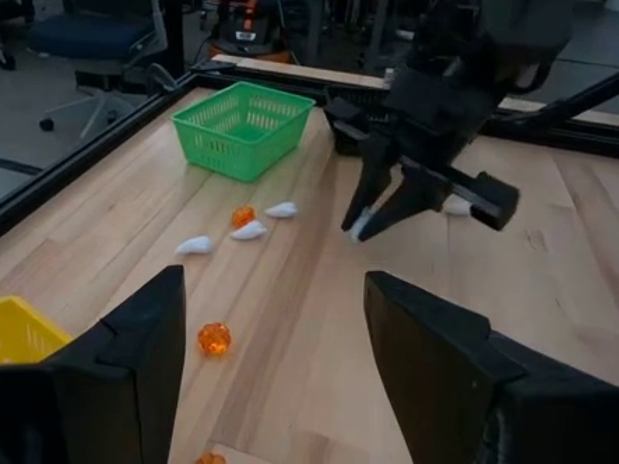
Input: If someone said the camera shows the orange trinket @ <214, 337> on the gripper's left, would you disagree or agree?
Output: Agree.
Input: Drag the orange trinket @ <214, 337> horizontally toward the nearest side edge of the frame. Which of its sides is at the front, left or right?
Output: Left.
